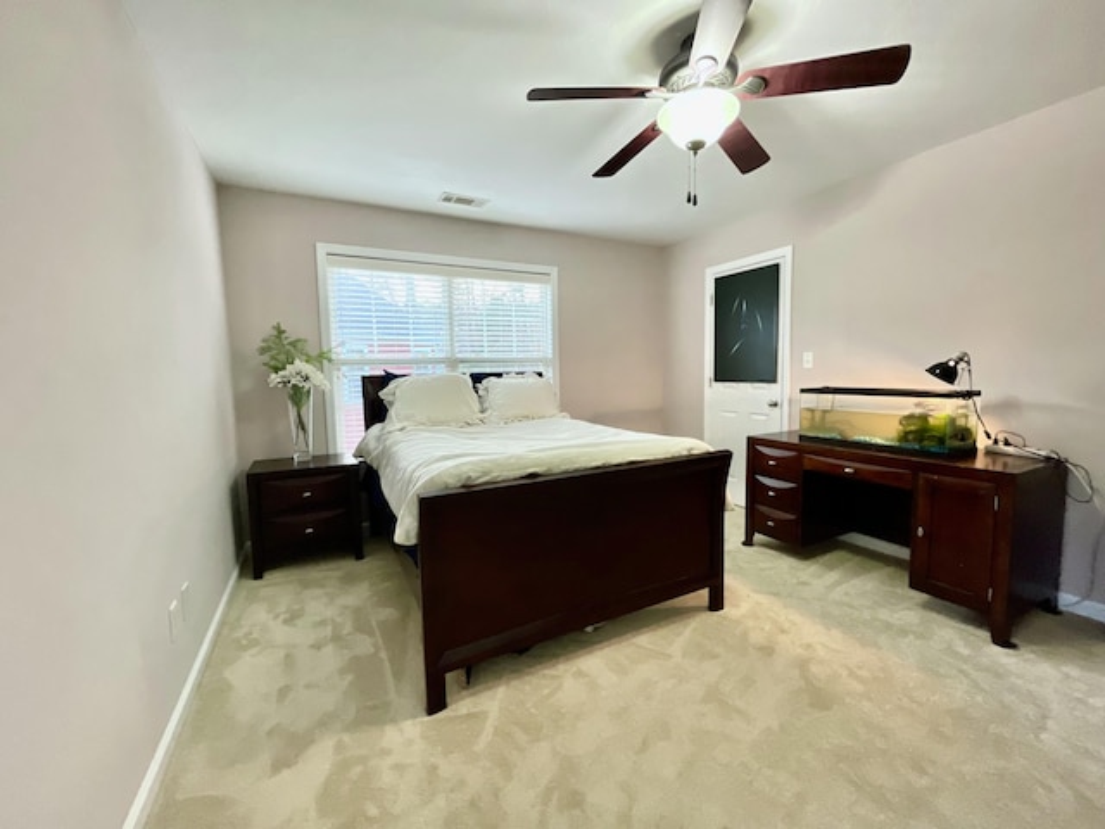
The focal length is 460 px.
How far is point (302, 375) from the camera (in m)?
2.94
